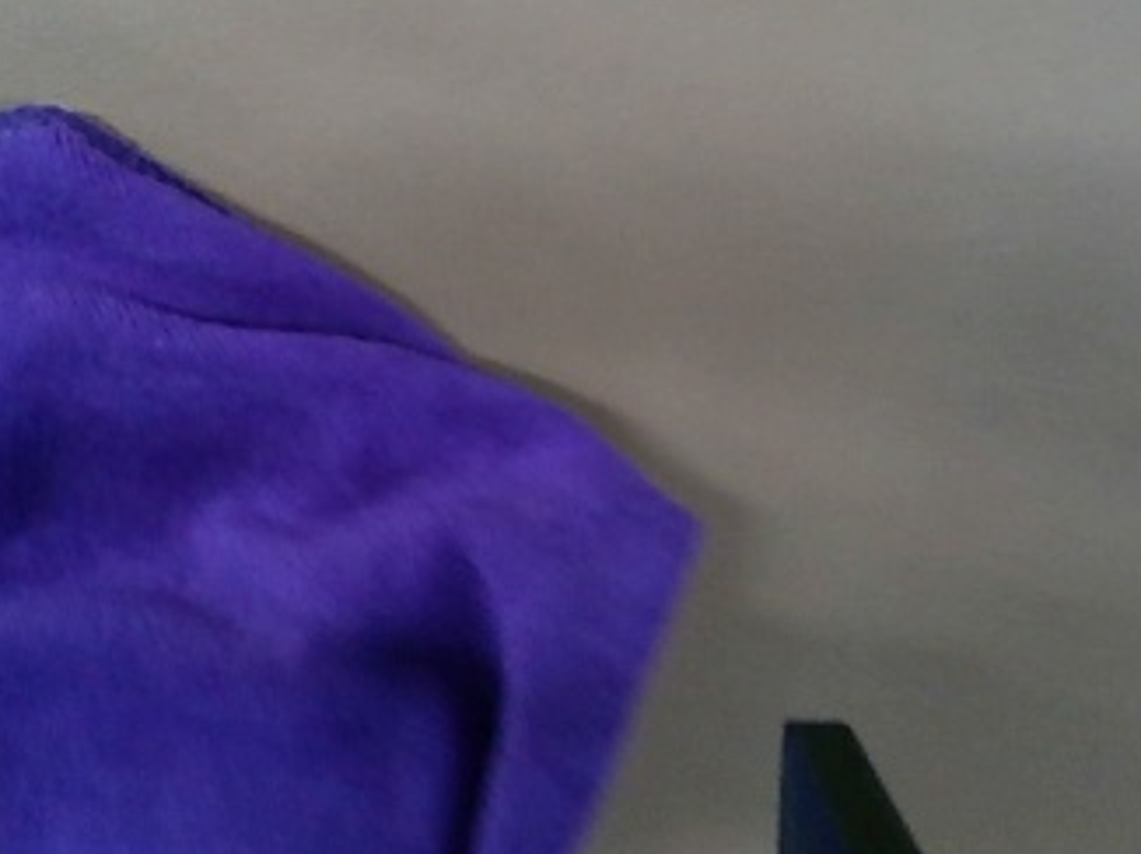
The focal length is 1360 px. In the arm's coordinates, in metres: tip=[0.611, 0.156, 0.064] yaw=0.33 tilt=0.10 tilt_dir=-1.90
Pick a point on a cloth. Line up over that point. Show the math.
Cloth: pixel (292, 600)
Going straight down, the gripper lands at: (426, 601)
Error right in the picture ≈ -0.022 m
Error up in the picture ≈ -0.001 m
Picture right, in the arm's axes = (cos(yaw), sin(yaw)) = (cos(0.33), sin(0.33)) = (0.946, 0.324)
Picture up, in the arm's axes = (-sin(yaw), cos(yaw)) = (-0.324, 0.946)
Move = error right × picture right + error up × picture up = -0.022 × (0.946, 0.324) + (-0.001) × (-0.324, 0.946) = (-0.020, -0.008) m
Goal = tip + move = (0.611, 0.156) + (-0.020, -0.008) = (0.591, 0.148) m
Distance to move = √((-0.020)² + (-0.008)²) = 0.022 m
Lined up before the move (within 0.02 m)? 0.022 ≥ 0.02, so no
